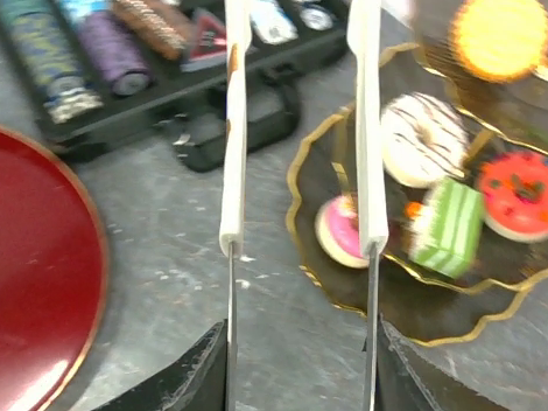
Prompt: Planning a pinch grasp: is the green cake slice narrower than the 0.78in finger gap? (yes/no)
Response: No

